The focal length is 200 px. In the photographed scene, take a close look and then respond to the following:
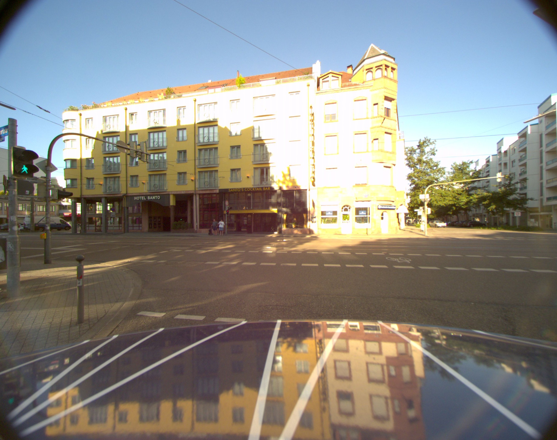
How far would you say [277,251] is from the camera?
409 inches

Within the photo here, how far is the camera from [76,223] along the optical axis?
27588 millimetres

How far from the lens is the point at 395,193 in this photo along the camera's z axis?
21115 millimetres

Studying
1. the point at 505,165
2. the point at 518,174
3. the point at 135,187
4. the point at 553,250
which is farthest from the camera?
the point at 505,165

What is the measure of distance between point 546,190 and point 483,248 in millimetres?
36786

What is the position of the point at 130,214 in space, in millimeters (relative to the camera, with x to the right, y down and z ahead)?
(-22181, -1103, 29040)

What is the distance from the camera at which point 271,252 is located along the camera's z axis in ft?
32.8

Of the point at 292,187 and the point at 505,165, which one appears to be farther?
the point at 505,165

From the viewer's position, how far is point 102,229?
2990 centimetres

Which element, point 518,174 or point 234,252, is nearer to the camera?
point 234,252

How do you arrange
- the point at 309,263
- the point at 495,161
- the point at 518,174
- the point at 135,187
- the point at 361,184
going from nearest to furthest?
1. the point at 309,263
2. the point at 361,184
3. the point at 135,187
4. the point at 518,174
5. the point at 495,161

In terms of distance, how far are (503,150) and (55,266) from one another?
72440 millimetres

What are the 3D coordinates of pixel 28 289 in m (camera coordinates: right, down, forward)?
(-6.12, 1.63, 4.76)

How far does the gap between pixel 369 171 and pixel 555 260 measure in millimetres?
14511

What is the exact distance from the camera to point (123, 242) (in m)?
15.8

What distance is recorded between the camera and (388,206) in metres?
20.6

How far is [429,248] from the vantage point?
10.9 m

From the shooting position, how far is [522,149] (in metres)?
36.7

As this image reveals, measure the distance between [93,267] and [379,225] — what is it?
2176 cm

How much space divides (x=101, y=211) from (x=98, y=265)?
1189 inches

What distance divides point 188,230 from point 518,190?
196 ft

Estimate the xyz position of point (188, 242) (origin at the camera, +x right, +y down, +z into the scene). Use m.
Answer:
(-7.14, 1.57, 15.34)

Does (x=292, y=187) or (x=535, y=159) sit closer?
(x=292, y=187)
